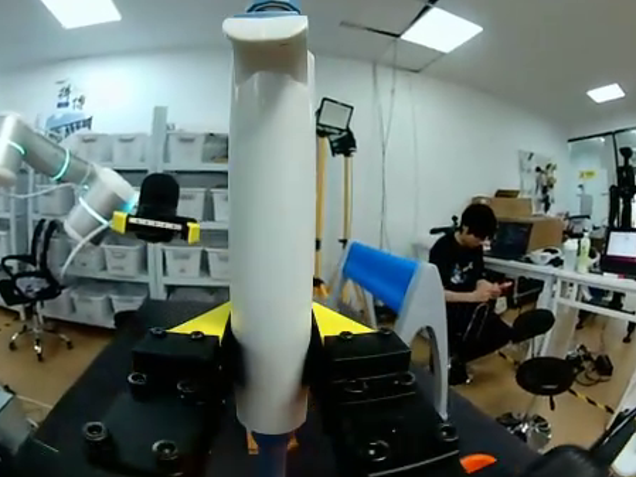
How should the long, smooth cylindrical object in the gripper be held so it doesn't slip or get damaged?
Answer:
Firmly but gently, around its middle
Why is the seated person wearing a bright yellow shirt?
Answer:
They aren't; the shirt is black.
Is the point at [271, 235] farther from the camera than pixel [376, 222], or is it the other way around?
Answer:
Pixel [376, 222]
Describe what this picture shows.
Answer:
A gripper holds a long white object upright in a workshop-like room, with a robot arm and storage shelves on the left and a seated person on the right.
